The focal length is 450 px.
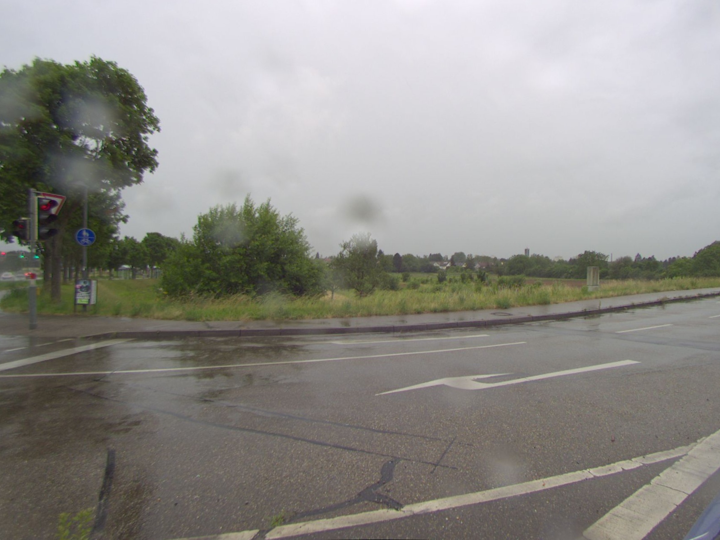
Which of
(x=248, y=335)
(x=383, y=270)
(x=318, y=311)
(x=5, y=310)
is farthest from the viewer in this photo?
(x=383, y=270)

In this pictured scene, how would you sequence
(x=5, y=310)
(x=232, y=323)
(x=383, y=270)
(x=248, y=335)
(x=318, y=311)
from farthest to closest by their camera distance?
(x=383, y=270)
(x=5, y=310)
(x=318, y=311)
(x=232, y=323)
(x=248, y=335)

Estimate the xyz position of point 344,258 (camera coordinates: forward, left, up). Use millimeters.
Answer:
(48564, 1605, 1173)

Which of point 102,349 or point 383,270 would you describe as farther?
point 383,270

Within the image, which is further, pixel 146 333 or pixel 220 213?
pixel 220 213

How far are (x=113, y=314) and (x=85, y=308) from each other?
300cm

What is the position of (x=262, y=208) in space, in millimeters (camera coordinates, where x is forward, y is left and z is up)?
(25121, 5414, 3301)

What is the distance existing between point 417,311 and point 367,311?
1689mm

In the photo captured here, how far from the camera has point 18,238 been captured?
41.0 feet

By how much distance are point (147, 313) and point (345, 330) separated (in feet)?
23.5

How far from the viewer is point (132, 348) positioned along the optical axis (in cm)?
945

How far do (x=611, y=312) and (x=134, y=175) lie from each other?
20.1m

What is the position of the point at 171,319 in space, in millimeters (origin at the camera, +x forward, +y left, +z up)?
(13766, 5673, -1437)

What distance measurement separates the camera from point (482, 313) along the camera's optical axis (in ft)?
46.9

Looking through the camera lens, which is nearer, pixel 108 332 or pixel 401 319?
pixel 108 332

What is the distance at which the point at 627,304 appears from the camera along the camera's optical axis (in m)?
17.2

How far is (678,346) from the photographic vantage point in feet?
28.0

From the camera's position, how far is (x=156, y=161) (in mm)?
19711

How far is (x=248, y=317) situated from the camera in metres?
13.8

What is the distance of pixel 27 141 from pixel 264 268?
1003cm

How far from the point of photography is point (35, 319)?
14.6 meters

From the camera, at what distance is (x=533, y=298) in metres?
17.5

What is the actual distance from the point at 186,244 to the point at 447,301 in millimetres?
13931
